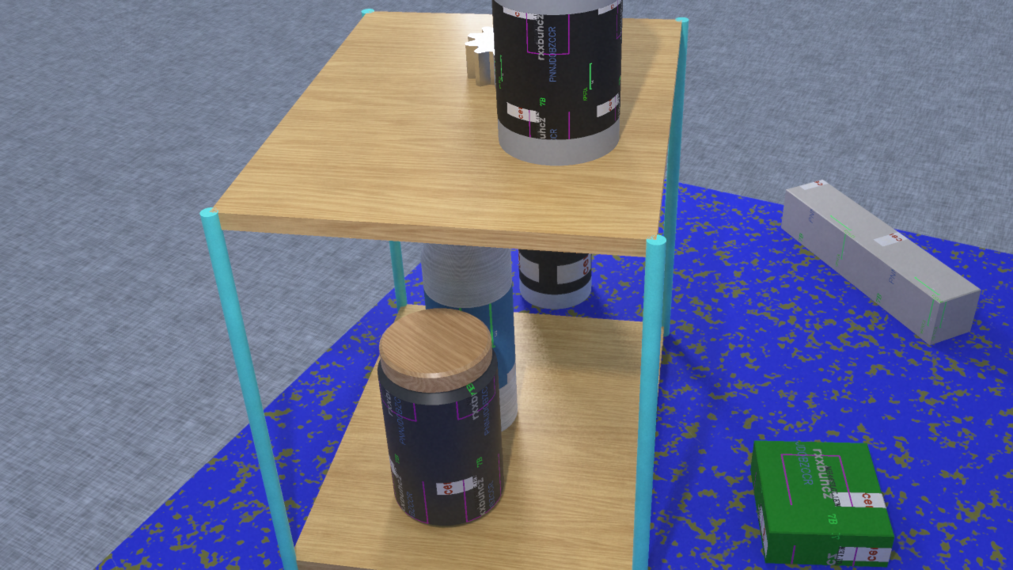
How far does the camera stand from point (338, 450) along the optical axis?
2.456ft

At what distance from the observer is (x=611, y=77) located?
1.756ft

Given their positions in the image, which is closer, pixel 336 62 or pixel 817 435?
pixel 336 62

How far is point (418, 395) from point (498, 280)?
105 mm

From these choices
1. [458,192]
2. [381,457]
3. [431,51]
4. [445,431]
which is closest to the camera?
[458,192]

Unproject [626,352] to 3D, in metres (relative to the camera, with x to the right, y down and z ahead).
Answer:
(0.094, 0.053, 0.827)

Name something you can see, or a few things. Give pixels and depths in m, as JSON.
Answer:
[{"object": "jar", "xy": [442, 416], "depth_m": 0.626}]

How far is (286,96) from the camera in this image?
3.17 metres

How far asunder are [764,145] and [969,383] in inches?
81.77

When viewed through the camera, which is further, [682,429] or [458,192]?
[682,429]

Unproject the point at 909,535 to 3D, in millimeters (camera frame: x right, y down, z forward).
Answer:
(259, 161, 678)

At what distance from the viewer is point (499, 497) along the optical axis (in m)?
0.70

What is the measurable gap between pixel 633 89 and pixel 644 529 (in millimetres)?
253

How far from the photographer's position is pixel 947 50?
128.54 inches

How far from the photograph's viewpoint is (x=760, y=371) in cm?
81.8

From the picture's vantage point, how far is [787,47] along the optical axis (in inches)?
131.24

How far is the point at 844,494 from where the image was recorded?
0.67m

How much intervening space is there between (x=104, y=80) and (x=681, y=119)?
2973 mm
